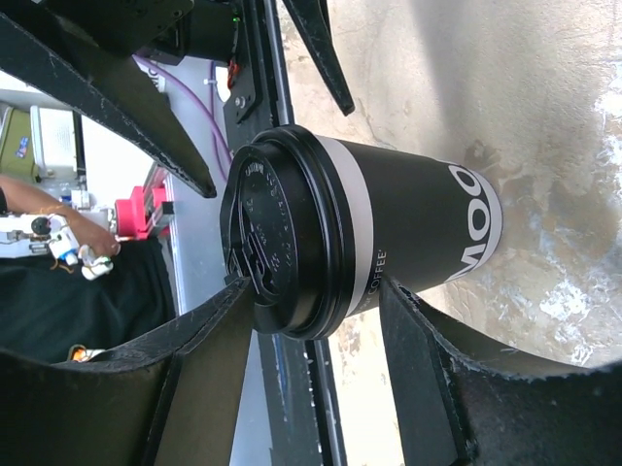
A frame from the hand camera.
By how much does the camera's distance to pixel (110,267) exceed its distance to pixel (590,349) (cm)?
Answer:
~78.5 cm
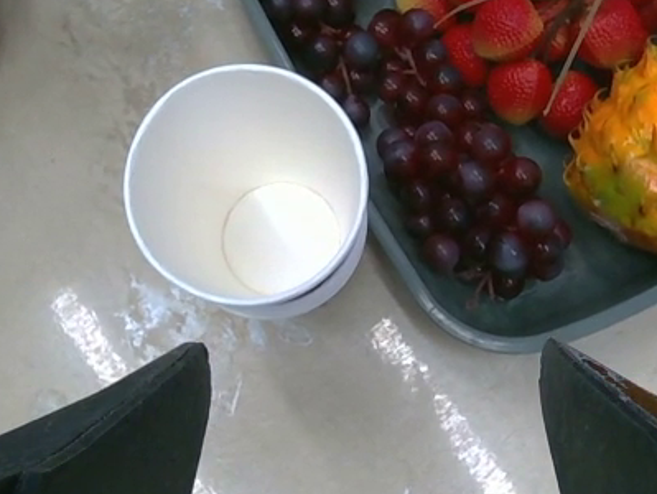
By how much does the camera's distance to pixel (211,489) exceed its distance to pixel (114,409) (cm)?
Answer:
~27.3 cm
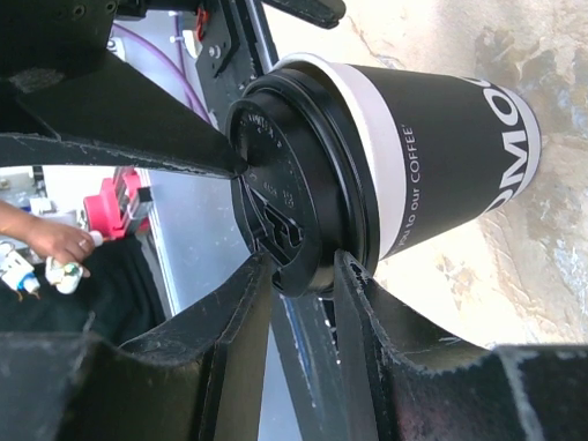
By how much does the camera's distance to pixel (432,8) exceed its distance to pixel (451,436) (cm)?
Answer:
~19.6 cm
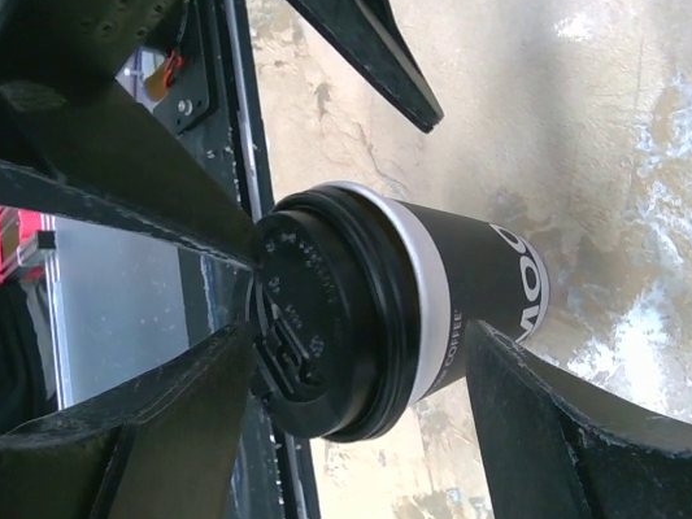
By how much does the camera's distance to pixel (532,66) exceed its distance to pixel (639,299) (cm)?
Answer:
~3.2 cm
